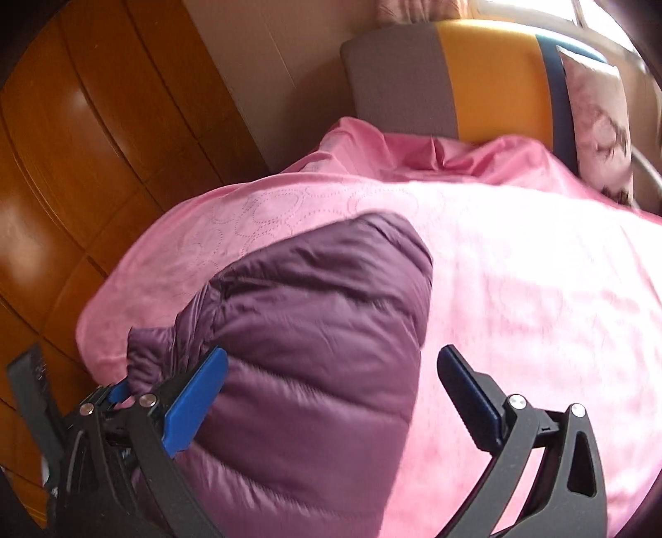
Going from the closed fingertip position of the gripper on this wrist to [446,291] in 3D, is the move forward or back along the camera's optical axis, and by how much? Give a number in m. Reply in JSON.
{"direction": "forward", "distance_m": 0.097}

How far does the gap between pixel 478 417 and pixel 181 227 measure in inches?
26.30

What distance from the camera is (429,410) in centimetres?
16.5

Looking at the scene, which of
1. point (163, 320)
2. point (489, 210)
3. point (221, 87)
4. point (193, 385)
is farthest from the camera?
point (221, 87)

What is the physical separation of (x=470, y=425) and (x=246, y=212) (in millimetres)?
481

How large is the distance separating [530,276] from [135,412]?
12.09 inches

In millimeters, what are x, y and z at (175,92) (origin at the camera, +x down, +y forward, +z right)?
(-912, 819, -768)

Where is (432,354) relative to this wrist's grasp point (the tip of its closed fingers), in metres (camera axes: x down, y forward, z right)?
(0.029, 0.065, 0.085)

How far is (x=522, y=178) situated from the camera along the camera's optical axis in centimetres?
50.8

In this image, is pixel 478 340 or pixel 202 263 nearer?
pixel 478 340

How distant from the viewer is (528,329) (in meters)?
0.17

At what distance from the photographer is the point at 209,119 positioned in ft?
3.57

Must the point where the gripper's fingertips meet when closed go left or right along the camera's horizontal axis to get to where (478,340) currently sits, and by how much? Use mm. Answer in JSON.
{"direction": "right", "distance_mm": 126}

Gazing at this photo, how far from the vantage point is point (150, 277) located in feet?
1.50

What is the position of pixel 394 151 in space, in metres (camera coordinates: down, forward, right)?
(-0.428, 0.771, 0.217)

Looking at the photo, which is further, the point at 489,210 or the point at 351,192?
the point at 351,192

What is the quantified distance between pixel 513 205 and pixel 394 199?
0.17m

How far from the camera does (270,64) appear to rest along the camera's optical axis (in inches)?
36.97

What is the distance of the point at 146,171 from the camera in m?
0.88

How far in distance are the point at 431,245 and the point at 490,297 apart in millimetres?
92

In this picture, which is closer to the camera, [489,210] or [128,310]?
[489,210]

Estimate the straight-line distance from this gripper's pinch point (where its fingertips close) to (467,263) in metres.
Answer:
0.19

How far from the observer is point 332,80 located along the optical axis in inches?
36.03

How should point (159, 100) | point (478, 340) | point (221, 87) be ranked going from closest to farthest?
1. point (478, 340)
2. point (159, 100)
3. point (221, 87)

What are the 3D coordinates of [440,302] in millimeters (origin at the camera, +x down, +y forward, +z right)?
(24, 222, 104)

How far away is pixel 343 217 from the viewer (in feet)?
1.14

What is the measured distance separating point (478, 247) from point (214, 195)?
1.966ft
